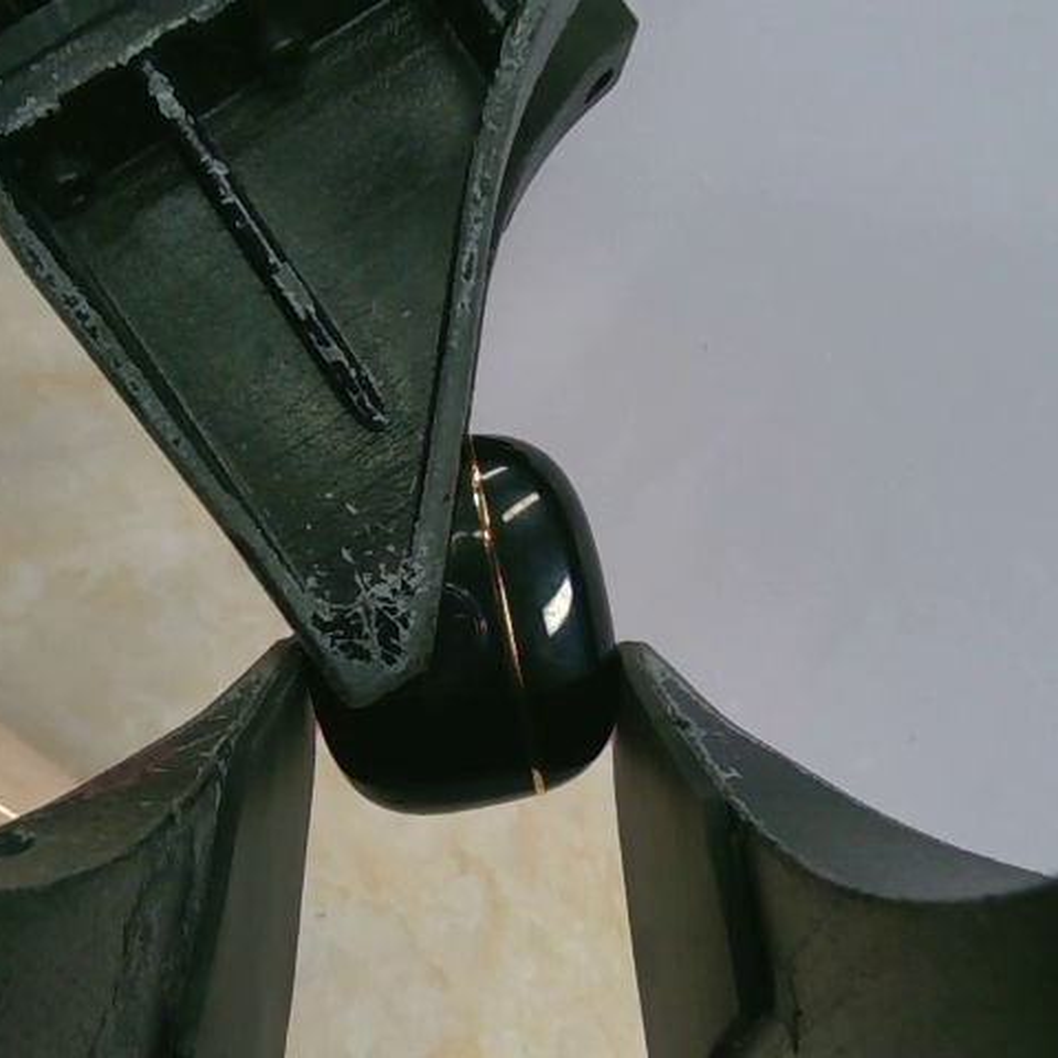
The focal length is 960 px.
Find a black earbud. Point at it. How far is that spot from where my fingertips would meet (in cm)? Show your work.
Where the fingertips would meet: pixel (471, 667), depth ≈ 14.9 cm
Black earbud: pixel (492, 728), depth ≈ 13.0 cm
Forward = object depth − fingertip depth = 13.0 − 14.9 = -1.9 cm
Right of the fingertips ≈ 0.3 cm
Down from the fingertips ≈ 0.6 cm
Total distance = √(forward² + right² + down²) = √((-1.9)² + 0.3² + 0.6²) = 2.0 cm
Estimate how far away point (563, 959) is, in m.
0.487
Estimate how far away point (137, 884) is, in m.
0.065
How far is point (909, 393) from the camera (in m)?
0.467
